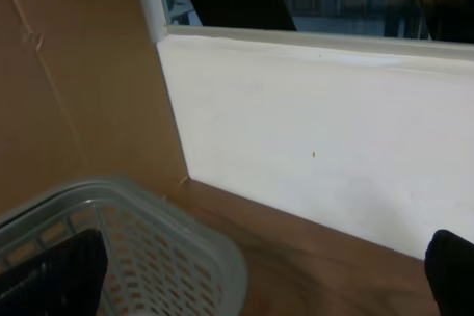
1. How far does the camera sit from the grey plastic basket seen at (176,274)? In inches, please. Just the number.
15.7
2. Identify whether the grey plastic basket is left or right of the gripper in the image.
left
3. In the gripper frame, how far must I translate up or down so I'm aligned with the grey plastic basket? In inches, please.
10.1 down
